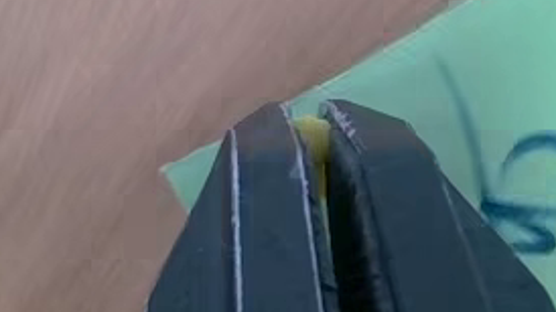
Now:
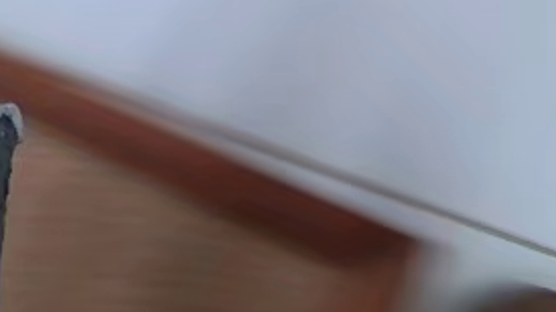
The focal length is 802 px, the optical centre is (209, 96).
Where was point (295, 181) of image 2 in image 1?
out of view
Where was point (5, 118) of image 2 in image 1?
on the gripper
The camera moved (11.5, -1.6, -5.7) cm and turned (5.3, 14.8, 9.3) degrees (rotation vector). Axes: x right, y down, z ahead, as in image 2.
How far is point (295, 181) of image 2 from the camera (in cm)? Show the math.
Same point in image 1: out of view, so can't triangulate
Depth ~ 22.2 cm
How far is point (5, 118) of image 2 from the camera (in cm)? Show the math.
Same point in image 1: it moves with the camera, so can't triangulate
Depth ~ 10.0 cm
